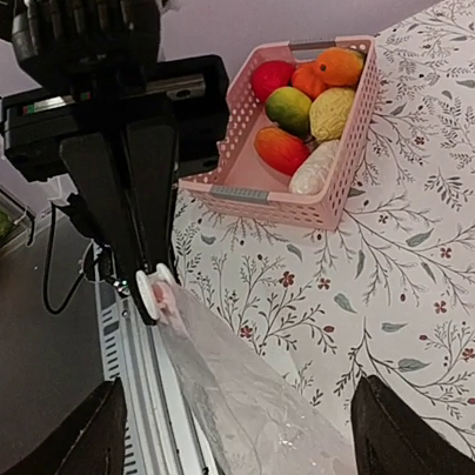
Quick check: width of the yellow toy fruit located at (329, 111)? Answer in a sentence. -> For the yellow toy fruit located at (329, 111), the width is 2.0 inches.
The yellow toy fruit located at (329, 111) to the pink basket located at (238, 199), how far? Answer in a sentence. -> The Euclidean distance from the yellow toy fruit located at (329, 111) to the pink basket located at (238, 199) measures 6.5 inches.
